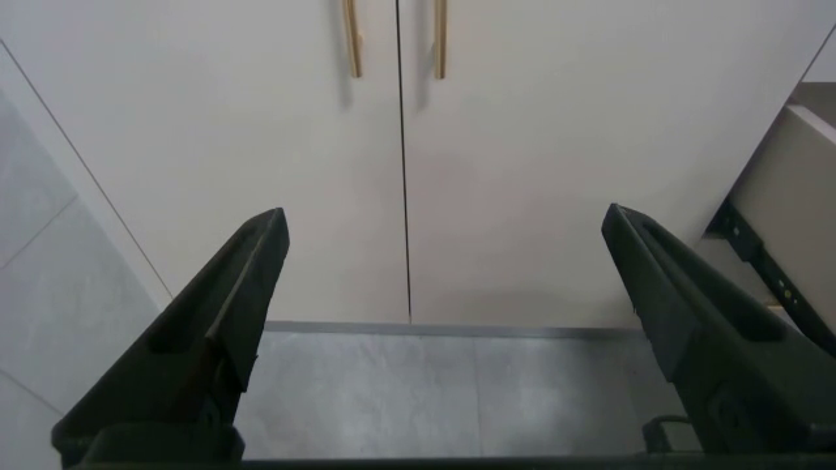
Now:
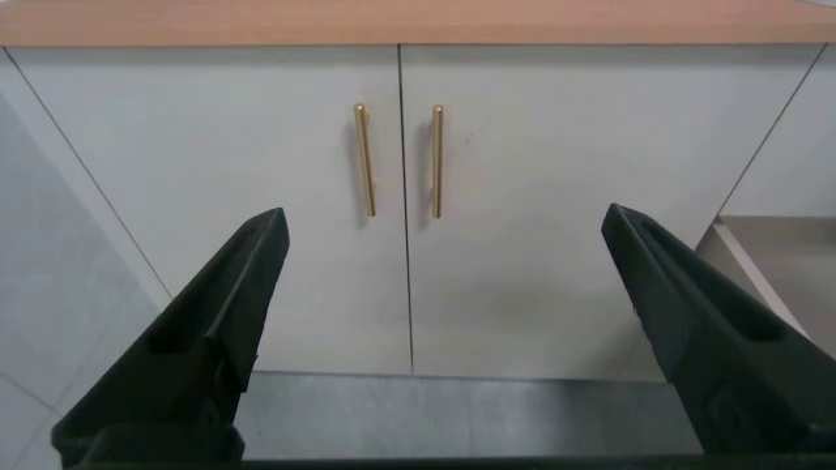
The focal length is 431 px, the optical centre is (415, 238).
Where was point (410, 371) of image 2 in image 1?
[408, 321]
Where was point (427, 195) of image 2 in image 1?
[427, 54]
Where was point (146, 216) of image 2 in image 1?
[78, 97]
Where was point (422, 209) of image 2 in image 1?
[421, 79]
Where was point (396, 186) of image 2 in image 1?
[387, 40]
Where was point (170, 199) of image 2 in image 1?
[105, 70]
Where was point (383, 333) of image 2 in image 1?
[375, 266]
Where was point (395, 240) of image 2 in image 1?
[387, 127]
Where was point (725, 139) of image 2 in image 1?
out of view
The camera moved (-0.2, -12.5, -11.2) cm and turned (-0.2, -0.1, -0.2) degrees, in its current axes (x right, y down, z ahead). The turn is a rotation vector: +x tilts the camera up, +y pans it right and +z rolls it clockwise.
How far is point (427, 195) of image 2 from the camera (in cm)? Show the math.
Match in image 1: (427, 54)
Lens distortion: small
Without the rotation = (427, 54) rotated by (0.2, 0.1, 0.2) degrees = (428, 52)
Disparity in y = 52 - 195 = -143 px
Pixels from centre = 52 - 238 = -186 px
Depth = (focal length * move down - pixels from centre * move ahead) / disparity = (431 * (-12.5) - (-186) * (-11.2)) / (-143) = (-5387.5 - 2083.2) / (-143) = -7470.7 / (-143) = 52.2 cm
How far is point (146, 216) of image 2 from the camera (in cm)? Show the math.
Match in image 1: (78, 97)
Lens distortion: small
Without the rotation = (78, 97) rotated by (0.2, 0.1, 0.2) degrees = (79, 94)
Disparity in y = 94 - 216 = -122 px
Pixels from centre = 94 - 238 = -144 px
Depth = (focal length * move down - pixels from centre * move ahead) / disparity = (431 * (-12.5) - (-144) * (-11.2)) / (-122) = (-5387.5 - 1612.8) / (-122) = -7000.3 / (-122) = 57.4 cm
